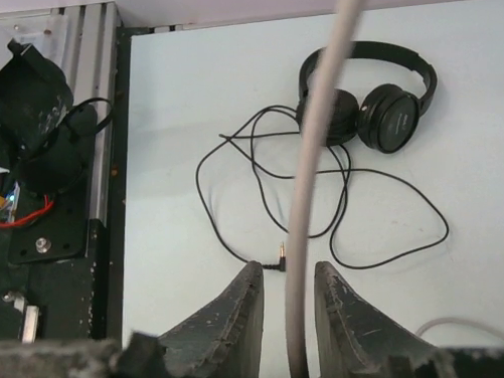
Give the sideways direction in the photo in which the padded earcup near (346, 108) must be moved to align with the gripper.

Left

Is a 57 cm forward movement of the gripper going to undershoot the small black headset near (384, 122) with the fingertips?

No

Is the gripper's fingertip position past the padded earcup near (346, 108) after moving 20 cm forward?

No

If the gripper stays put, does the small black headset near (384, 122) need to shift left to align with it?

Yes

